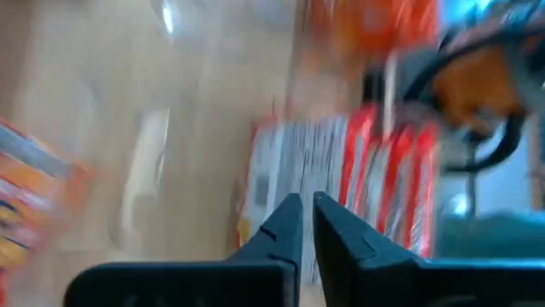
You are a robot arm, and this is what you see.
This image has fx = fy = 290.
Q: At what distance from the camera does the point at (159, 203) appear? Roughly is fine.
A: Somewhere near 0.26m.
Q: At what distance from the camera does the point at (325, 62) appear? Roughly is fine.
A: Somewhere near 0.32m.
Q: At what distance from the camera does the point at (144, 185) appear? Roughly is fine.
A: Somewhere near 0.25m.
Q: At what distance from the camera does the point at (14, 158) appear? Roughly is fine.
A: Somewhere near 0.19m.
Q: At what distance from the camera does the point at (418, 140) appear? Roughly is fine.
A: Somewhere near 0.21m.
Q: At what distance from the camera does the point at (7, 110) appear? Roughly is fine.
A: Somewhere near 0.23m.
